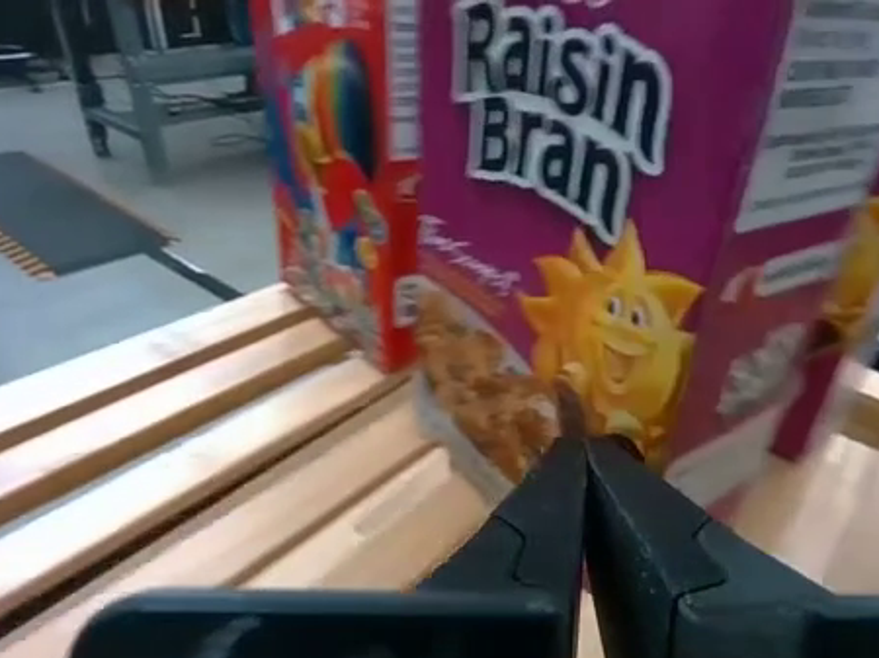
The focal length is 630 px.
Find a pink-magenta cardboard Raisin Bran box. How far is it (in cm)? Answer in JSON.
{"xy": [657, 133], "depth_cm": 8.3}
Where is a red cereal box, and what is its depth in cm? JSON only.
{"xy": [336, 45], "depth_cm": 14.6}
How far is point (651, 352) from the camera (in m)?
0.096
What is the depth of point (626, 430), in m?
0.105
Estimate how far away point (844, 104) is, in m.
0.087
